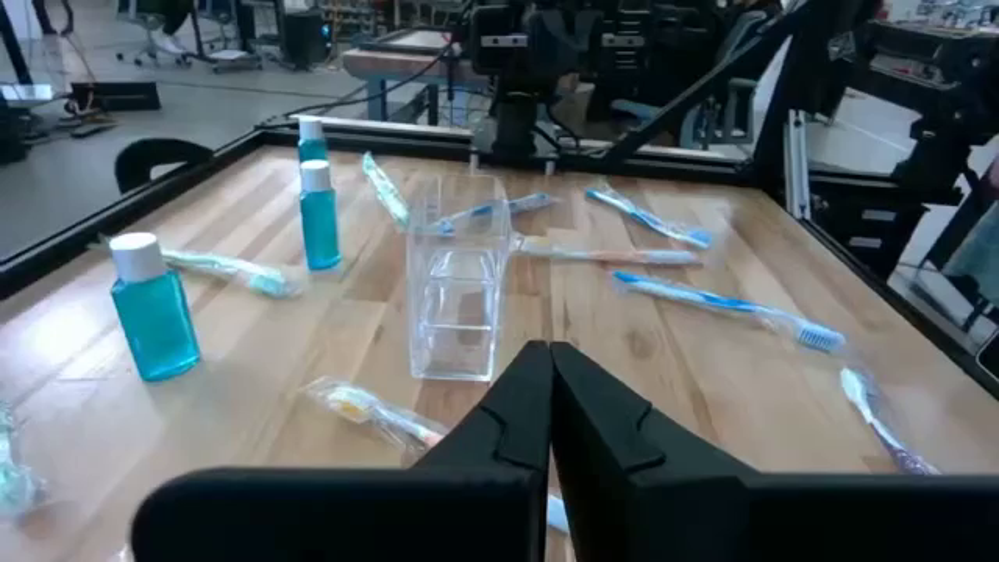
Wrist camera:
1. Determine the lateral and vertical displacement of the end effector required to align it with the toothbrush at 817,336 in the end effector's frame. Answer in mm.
right 233 millimetres, then down 115 millimetres
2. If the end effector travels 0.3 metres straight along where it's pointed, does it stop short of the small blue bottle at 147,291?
no
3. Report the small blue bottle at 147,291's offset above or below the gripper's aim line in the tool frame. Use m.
down 0.046 metres
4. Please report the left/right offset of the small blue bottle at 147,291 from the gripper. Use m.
left 0.216 metres
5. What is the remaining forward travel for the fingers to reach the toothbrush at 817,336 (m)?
around 0.257 metres
